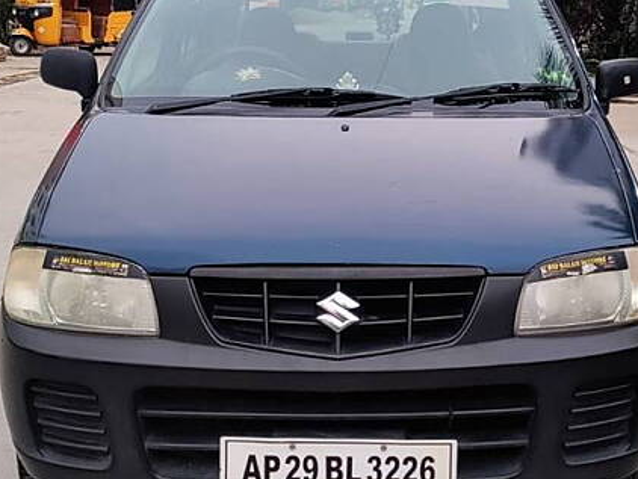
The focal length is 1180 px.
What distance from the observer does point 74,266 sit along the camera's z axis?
9.67ft

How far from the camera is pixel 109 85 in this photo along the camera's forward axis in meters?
3.95

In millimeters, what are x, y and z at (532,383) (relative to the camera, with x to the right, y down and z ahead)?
(508, 341, 2805)

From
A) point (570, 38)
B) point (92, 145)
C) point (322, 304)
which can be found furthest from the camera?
point (570, 38)

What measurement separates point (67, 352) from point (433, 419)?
0.90 m

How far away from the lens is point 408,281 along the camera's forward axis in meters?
2.81

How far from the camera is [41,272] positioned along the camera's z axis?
298 centimetres

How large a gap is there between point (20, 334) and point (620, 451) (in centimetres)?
153

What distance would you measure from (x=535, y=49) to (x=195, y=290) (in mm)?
1759

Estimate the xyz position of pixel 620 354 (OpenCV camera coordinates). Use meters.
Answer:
(0.74, 0.28, 2.88)

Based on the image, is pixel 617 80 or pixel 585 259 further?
pixel 617 80

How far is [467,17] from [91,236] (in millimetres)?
1767

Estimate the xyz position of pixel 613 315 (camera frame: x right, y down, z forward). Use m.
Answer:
(0.73, 0.19, 2.92)

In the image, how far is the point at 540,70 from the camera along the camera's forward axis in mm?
3946

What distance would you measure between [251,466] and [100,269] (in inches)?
23.9

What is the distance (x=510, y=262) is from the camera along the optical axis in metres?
2.85

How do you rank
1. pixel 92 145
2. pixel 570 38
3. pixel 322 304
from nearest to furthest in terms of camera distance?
1. pixel 322 304
2. pixel 92 145
3. pixel 570 38

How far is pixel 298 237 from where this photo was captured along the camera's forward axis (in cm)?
287

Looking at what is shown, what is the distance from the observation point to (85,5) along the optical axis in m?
29.5

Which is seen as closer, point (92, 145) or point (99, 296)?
point (99, 296)

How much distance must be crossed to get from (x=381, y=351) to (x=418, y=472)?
0.98 ft

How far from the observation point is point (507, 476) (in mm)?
2858

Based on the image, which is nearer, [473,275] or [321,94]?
[473,275]
